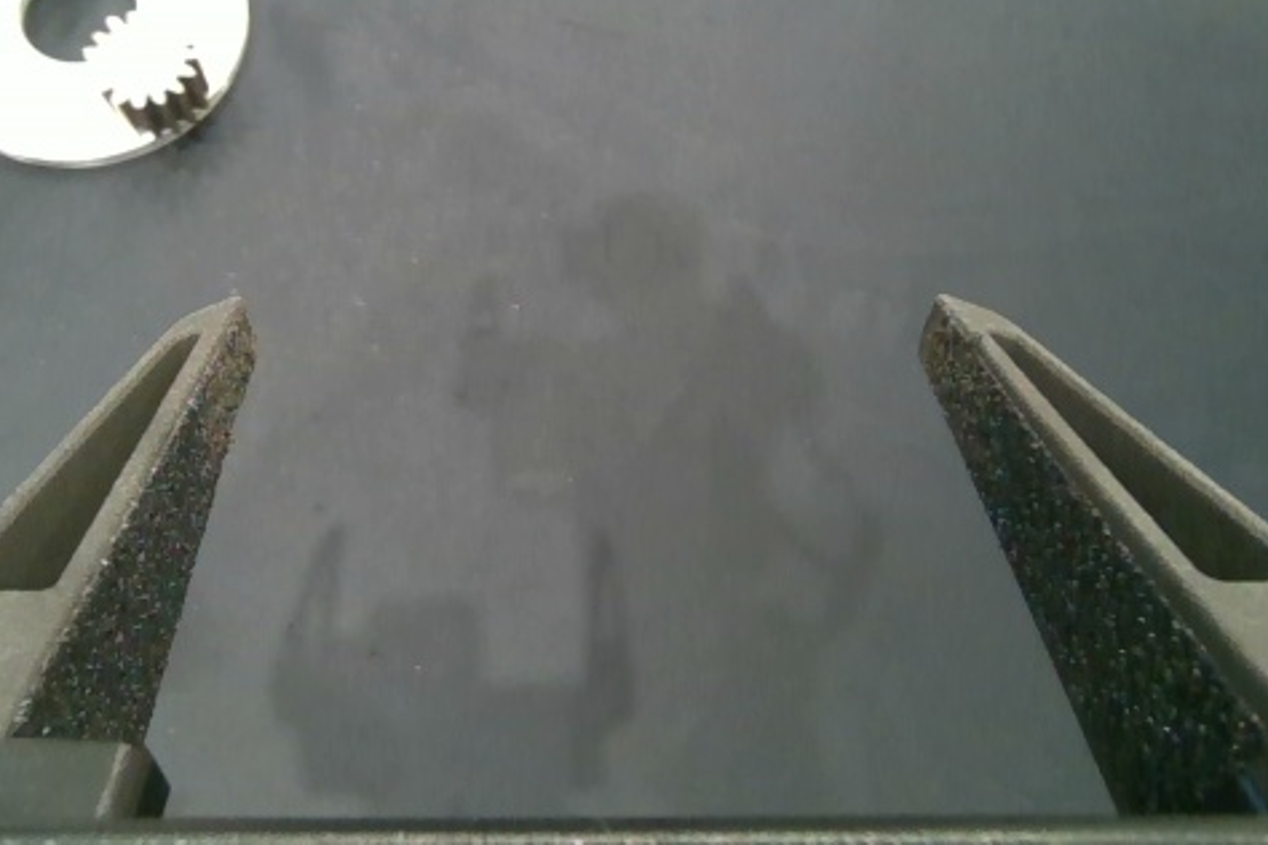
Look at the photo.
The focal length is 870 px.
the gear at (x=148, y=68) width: 1.5 in
